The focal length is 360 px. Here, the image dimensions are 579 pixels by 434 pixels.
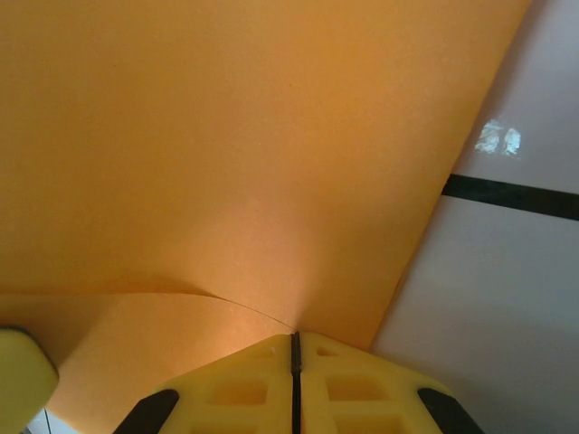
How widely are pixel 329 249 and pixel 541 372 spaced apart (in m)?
0.044

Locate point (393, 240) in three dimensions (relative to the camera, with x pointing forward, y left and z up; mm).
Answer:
(70, -20, -4)

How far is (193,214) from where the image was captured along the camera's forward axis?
0.088 metres

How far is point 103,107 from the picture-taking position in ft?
0.283

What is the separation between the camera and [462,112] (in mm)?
58

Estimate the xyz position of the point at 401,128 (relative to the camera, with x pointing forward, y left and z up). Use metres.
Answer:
(0.063, -0.020, 0.016)

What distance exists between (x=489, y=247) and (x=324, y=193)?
0.104 ft

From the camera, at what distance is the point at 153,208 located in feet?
0.299

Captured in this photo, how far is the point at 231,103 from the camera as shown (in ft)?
0.250

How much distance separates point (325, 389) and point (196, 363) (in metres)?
0.048

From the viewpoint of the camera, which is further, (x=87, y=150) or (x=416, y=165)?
(x=87, y=150)

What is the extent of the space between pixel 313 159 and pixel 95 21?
2.31 inches

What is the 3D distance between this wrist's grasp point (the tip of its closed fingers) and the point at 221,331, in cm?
2.1

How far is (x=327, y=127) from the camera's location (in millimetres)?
69

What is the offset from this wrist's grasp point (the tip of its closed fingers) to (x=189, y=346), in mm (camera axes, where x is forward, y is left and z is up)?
(5, 30, 0)

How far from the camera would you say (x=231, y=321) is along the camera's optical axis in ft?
0.303

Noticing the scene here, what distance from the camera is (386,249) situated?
7.1 centimetres

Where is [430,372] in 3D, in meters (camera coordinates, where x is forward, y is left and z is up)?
(0.075, -0.030, -0.032)

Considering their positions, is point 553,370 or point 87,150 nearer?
point 553,370

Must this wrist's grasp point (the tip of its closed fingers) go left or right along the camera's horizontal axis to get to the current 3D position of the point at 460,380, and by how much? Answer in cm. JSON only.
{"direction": "right", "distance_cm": 3.2}

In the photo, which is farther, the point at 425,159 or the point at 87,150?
the point at 87,150

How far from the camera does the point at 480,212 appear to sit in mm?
62

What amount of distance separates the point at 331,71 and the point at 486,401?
0.070 m
